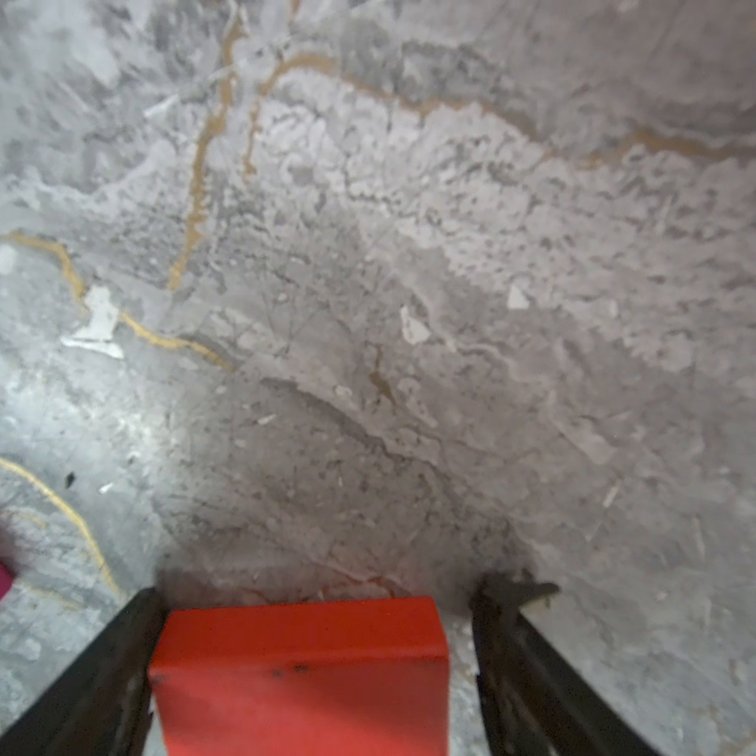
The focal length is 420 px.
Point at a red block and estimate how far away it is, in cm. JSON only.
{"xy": [295, 678], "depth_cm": 8.2}
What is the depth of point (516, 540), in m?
0.092
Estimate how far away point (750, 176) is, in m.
0.072
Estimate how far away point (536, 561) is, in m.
0.093
